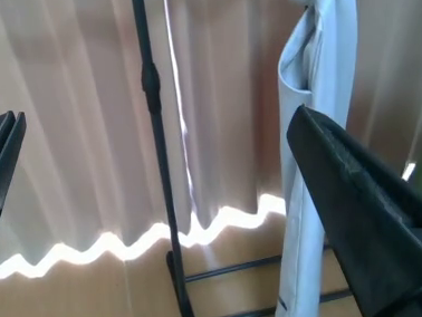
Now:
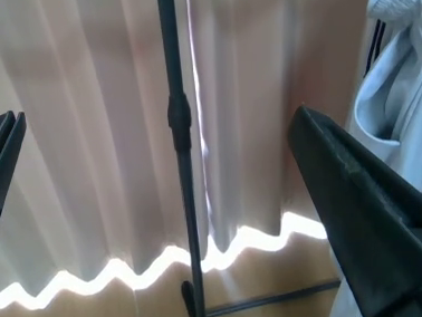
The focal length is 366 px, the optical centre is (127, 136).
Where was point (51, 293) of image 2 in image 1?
[49, 263]
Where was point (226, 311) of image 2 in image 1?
[204, 276]
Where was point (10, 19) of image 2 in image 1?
[18, 10]
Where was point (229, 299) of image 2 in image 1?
[208, 268]
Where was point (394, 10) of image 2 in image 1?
out of view
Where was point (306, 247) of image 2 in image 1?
[280, 224]
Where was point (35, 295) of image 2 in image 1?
[34, 264]
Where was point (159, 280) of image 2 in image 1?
[146, 253]
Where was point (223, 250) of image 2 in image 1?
[205, 227]
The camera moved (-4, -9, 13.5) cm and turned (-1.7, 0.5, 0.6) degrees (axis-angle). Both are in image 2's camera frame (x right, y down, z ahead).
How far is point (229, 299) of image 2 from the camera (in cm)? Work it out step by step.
Match in image 1: (208, 268)
Lens distortion: small
Without the rotation = (208, 268) rotated by (1.7, -0.5, -0.6) degrees = (205, 255)
Disparity in y = 255 - 299 = -44 px
Pixels from centre = 255 - 136 = 119 px
Depth = (focal length · move down - pixels from centre · move ahead) / disparity = (366 · (-9) - 119 · 13.5) / (-44) = (-3294 - 1606.5) / (-44) = -4900.5 / (-44) = 111.4 cm
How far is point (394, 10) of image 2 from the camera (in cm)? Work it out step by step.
Match in image 1: out of view, so can't triangulate
Depth ≈ 39.2 cm
